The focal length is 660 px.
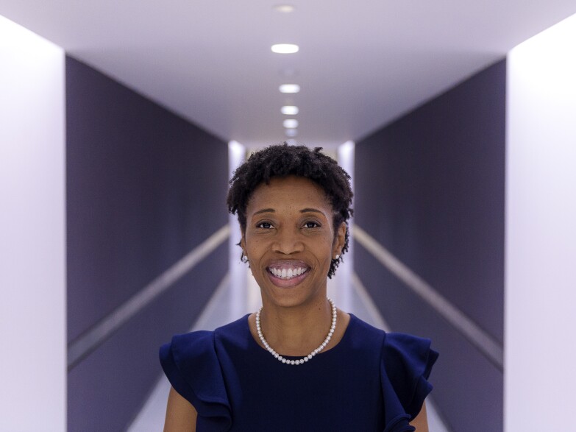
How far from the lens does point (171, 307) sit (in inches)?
283

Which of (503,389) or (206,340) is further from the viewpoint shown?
(503,389)

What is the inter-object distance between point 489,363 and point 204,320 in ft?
17.9

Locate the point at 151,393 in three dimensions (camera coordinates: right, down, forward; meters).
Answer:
(-1.31, 1.71, 6.32)

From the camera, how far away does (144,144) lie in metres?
5.97

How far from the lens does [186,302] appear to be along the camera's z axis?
818 cm

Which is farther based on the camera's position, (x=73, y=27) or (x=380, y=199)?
(x=380, y=199)

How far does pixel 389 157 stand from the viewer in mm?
8663

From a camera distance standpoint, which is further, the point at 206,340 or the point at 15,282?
the point at 15,282

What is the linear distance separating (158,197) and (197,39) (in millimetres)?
3050

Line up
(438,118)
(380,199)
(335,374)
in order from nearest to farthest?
(335,374), (438,118), (380,199)

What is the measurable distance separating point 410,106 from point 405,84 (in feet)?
4.78

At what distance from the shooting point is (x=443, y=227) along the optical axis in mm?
5734

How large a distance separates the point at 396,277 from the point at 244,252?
21.8 ft

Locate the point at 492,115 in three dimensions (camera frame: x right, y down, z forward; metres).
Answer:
(1.36, -0.67, 4.37)

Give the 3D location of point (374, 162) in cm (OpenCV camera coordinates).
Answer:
(133, -83, 1009)

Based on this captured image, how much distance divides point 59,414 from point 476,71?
359cm

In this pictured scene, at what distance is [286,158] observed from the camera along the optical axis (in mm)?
1562

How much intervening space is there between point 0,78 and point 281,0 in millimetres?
1663

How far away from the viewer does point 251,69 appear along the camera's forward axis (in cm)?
471

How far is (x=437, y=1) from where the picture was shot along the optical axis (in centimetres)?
298

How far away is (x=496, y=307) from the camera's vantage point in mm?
4261

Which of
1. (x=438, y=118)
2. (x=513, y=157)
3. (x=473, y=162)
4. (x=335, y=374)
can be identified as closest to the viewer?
(x=335, y=374)
